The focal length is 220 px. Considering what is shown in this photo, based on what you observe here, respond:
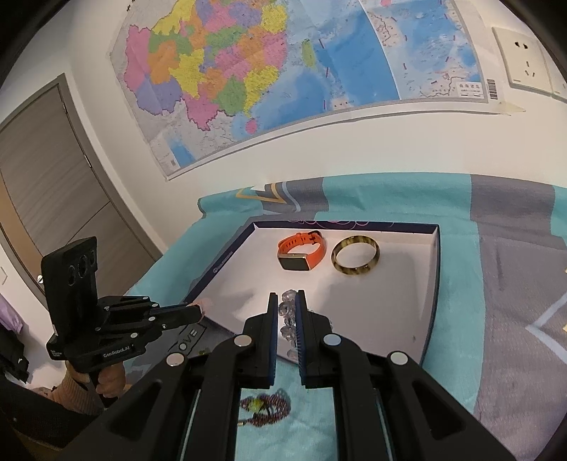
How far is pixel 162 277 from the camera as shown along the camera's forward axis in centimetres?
43.3

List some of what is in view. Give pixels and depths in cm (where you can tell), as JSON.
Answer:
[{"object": "clear crystal bead bracelet", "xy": [286, 316]}, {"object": "green bead", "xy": [256, 405], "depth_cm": 16.7}]

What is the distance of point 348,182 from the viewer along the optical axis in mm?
345

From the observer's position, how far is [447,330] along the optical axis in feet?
0.479

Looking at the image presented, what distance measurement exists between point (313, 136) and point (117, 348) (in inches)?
15.40

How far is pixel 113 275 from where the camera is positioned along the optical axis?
1093 millimetres

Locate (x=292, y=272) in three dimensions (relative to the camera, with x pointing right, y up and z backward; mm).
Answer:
(10, -37, -289)

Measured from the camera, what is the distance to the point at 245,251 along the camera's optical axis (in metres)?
0.364

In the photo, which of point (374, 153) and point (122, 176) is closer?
point (374, 153)

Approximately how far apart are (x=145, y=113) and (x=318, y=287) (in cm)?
73.7

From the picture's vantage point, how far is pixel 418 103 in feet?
0.678

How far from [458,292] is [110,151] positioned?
5.090 ft

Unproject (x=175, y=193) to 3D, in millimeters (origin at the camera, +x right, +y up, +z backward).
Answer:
(-423, 200, -755)

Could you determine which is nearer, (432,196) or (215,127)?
(432,196)

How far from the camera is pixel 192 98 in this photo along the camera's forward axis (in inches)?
15.42

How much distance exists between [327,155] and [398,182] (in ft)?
0.423

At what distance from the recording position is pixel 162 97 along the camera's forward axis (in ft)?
1.397

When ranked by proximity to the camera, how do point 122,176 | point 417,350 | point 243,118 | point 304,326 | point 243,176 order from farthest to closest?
point 122,176 > point 243,176 > point 243,118 > point 417,350 > point 304,326
